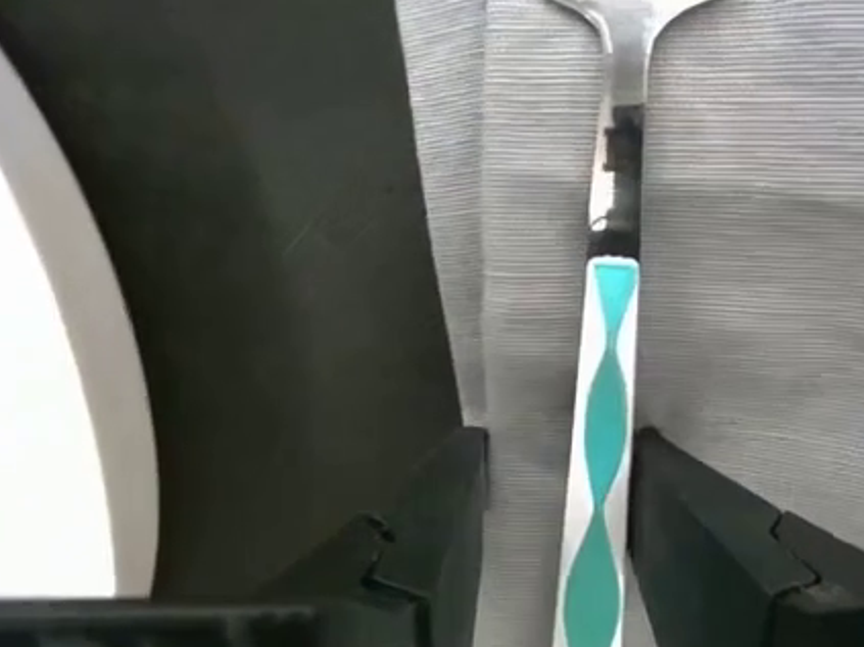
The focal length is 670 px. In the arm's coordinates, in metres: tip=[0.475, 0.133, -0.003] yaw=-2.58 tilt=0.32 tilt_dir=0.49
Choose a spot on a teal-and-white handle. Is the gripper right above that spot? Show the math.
Teal-and-white handle: pixel (603, 499)
Going straight down, the gripper lands at: (564, 463)
Error right in the picture ≈ 0.008 m
Error up in the picture ≈ 0.001 m
Picture right, in the arm's axes = (cos(yaw), sin(yaw)) = (cos(-2.58), sin(-2.58)) = (-0.846, -0.533)
Picture up, in the arm's axes = (-sin(yaw), cos(yaw)) = (0.533, -0.846)
Move = error right · picture right + error up · picture up = 0.008 · (-0.846, -0.533) + 0.001 · (0.533, -0.846) = (-0.006, -0.005) m
Goal = tip + move = (0.475, 0.133) + (-0.006, -0.005) = (0.469, 0.128) m
Distance to move = √((-0.006)² + (-0.005)²) = 0.008 m
Lined up (within 0.02 m)? 0.008 < 0.02, so yes
